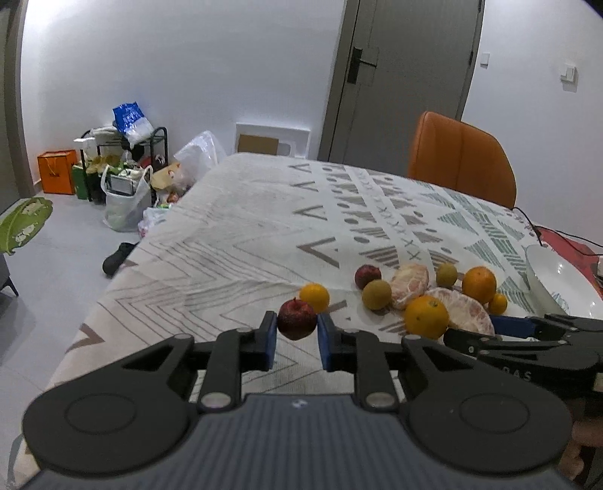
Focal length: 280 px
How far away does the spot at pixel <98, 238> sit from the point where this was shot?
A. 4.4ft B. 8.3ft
A
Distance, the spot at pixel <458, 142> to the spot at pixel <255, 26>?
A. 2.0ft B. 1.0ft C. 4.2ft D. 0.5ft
C
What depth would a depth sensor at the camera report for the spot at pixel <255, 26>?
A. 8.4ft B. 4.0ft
B
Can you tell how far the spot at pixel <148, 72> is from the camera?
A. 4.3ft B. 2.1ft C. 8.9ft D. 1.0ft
A
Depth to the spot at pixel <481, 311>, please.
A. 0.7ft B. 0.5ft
A
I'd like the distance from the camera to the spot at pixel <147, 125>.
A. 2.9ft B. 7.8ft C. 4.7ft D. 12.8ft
C
